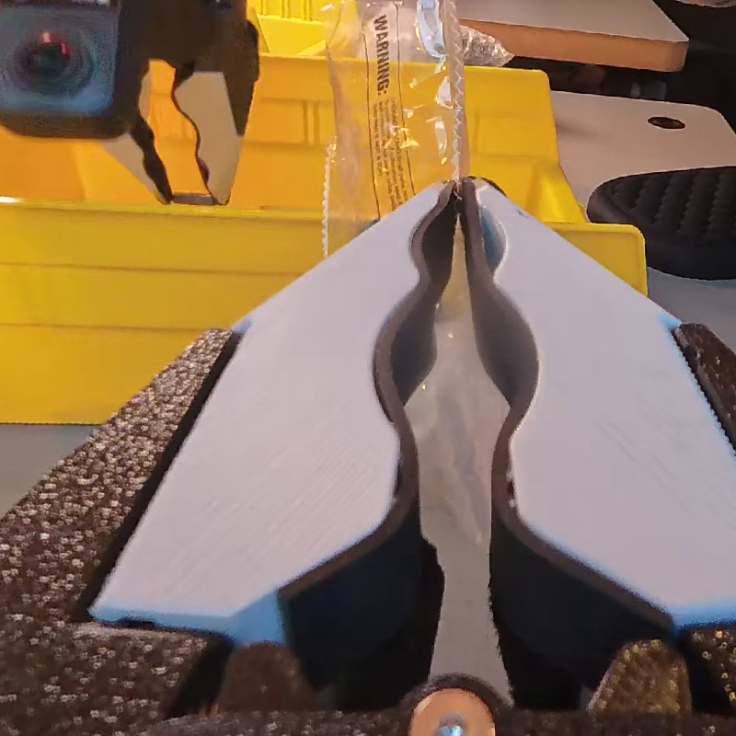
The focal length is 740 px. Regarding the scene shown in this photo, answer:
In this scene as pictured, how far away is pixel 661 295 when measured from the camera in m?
0.399

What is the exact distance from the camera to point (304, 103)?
0.416m

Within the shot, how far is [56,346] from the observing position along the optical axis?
0.915 ft

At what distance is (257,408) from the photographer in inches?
3.48
